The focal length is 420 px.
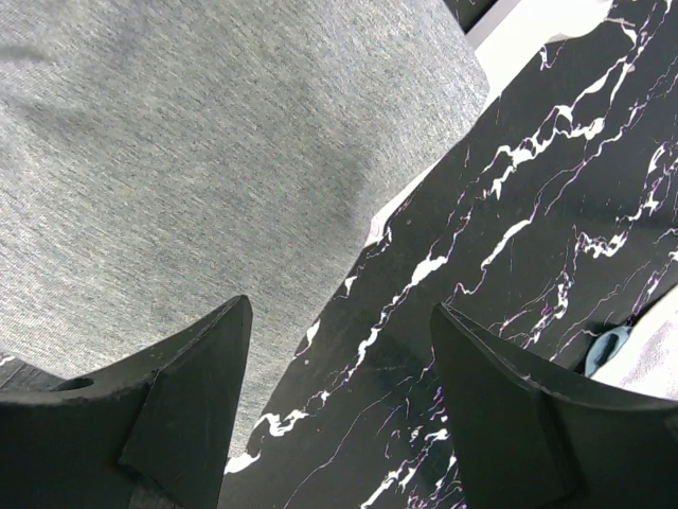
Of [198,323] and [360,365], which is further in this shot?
[360,365]

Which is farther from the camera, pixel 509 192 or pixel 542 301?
pixel 542 301

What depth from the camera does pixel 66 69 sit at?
12.4cm

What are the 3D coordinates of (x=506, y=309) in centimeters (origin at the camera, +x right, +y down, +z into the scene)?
(11.9, 3.6, 30.2)

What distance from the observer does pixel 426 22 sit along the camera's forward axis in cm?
17.7

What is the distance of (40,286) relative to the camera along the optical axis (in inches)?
5.57

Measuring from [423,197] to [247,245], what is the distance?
0.113 m

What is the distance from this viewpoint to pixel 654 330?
1.249ft

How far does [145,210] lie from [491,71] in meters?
0.177

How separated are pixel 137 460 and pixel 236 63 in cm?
13.1

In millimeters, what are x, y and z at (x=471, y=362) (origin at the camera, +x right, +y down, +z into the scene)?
(32, 26, 103)

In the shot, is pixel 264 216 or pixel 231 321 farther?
pixel 264 216

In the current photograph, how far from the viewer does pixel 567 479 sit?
6.1 centimetres

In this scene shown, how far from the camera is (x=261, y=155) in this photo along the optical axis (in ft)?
0.539

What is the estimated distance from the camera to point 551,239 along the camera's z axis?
30.2 cm

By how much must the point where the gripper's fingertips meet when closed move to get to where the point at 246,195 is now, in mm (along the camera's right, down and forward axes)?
(-37, -45, 17)

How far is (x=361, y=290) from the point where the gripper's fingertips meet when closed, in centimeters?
9.1

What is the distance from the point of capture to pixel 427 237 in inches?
9.84

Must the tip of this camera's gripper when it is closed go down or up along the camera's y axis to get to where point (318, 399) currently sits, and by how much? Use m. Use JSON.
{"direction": "down", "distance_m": 0.064}

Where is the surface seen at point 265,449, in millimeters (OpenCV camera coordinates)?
(-45, 111, 240)

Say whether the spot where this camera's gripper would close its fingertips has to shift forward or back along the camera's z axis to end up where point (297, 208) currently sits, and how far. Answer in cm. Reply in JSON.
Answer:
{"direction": "forward", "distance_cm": 3.0}

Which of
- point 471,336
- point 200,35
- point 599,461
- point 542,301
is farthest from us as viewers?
point 542,301

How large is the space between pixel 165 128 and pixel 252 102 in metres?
0.033

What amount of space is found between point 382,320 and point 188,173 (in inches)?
5.75

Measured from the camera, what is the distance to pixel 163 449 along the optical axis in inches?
3.12

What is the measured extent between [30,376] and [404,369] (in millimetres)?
200

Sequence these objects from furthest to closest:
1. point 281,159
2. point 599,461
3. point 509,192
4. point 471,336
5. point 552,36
point 509,192 → point 552,36 → point 281,159 → point 471,336 → point 599,461
